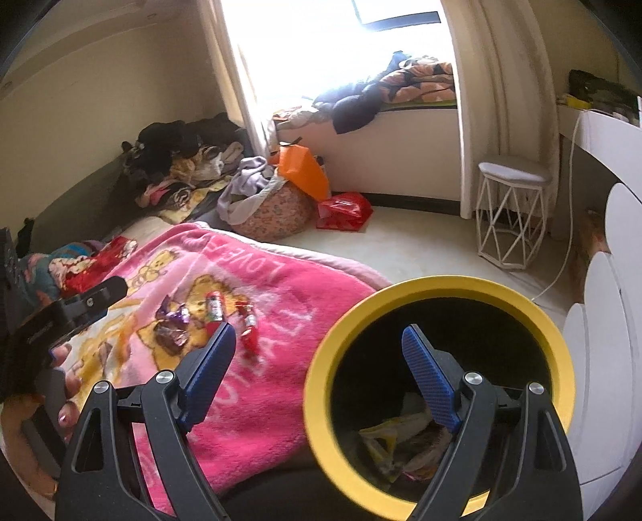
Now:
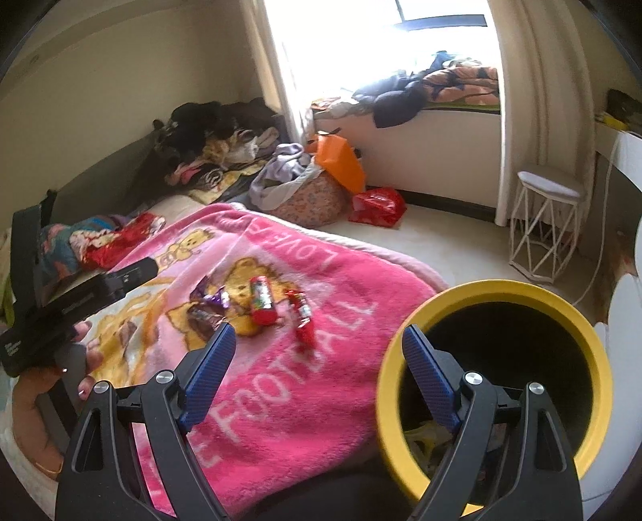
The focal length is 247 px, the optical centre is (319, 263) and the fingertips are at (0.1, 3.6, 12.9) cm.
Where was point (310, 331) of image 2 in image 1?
[253, 338]
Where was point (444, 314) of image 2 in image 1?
[380, 313]
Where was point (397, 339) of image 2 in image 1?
[326, 341]
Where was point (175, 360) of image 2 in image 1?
[144, 373]
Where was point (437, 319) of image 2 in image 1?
[373, 318]
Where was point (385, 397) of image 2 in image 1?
[312, 397]
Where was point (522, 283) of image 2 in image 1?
[469, 277]
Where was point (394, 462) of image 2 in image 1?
[320, 457]
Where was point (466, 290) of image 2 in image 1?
[404, 288]
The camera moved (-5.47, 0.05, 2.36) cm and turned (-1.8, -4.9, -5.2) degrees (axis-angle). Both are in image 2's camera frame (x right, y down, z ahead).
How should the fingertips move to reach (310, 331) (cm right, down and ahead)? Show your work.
In image 1: (253, 338)
Lens distortion: too large to triangulate
Estimated depth ≈ 27.5 cm
Right of the camera ≈ -1.0 cm
Down from the camera ≈ 7.8 cm
Offset = (right, down, depth) − fingertips = (-1.0, 7.8, 27.5) − (0.1, 3.6, 12.9) = (-1.1, 4.2, 14.6) cm
Between the fingers? no
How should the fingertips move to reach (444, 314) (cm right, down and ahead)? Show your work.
In image 1: (380, 313)
Lens distortion: too large to triangulate
Estimated depth ≈ 24.7 cm
Right of the camera ≈ 14.0 cm
Down from the camera ≈ 5.7 cm
Offset = (right, down, depth) − fingertips = (14.0, 5.7, 24.7) − (0.1, 3.6, 12.9) = (13.9, 2.1, 11.8) cm
Between the fingers? no
